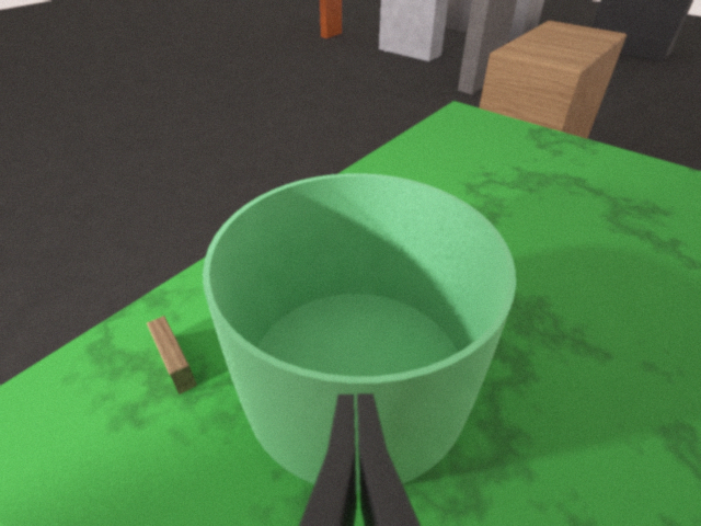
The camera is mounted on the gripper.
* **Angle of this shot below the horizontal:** 42 deg
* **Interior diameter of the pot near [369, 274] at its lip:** 15.6 centimeters
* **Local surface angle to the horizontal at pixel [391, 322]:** 0 deg
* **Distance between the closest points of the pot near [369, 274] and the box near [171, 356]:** 3.1 centimeters
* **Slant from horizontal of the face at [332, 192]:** 90 deg
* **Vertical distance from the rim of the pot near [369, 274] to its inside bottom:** 10.9 centimeters
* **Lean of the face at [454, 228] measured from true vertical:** 0 deg
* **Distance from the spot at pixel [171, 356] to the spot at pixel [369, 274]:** 15.5 centimeters
